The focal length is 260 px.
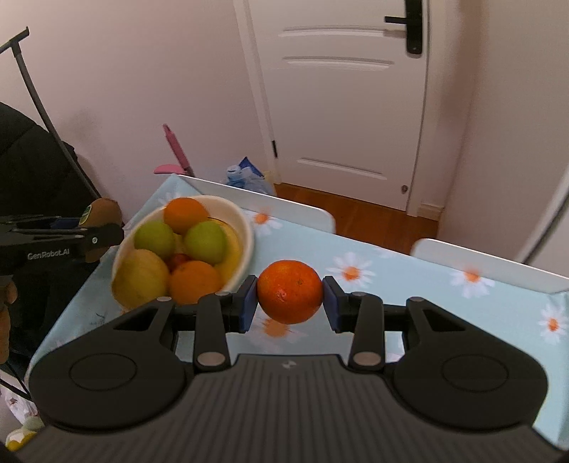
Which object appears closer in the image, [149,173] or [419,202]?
[149,173]

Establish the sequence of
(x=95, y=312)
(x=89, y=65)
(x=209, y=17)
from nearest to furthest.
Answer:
(x=95, y=312), (x=89, y=65), (x=209, y=17)

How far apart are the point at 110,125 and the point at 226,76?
0.590m

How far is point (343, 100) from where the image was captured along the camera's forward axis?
3.500ft

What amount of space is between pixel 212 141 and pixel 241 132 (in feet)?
0.670

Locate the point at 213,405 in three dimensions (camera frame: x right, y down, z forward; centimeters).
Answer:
(-1.4, 3.6, 4.1)

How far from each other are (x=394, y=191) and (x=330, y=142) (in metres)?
0.408

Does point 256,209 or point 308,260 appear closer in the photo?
point 308,260

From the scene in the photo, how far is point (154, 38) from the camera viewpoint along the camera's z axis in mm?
660

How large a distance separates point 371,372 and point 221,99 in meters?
1.196

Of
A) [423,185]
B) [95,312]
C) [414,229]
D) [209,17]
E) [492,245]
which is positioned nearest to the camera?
[95,312]

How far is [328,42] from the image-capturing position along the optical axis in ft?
2.947

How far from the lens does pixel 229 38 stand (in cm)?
96.3

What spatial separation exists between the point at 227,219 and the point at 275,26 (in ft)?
3.327

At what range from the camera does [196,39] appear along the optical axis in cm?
81.8

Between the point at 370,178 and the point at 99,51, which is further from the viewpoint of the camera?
the point at 370,178

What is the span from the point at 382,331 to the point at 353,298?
0.032m

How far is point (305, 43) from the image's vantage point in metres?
0.945

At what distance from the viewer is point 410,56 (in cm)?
78.1

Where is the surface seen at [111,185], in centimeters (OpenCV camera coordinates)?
(-56.6, -10.7, 71.1)

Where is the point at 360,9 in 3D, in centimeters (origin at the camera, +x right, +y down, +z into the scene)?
(27.4, -78.2, 73.8)

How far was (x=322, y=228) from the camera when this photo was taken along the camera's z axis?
334mm

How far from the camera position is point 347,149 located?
48.88 inches
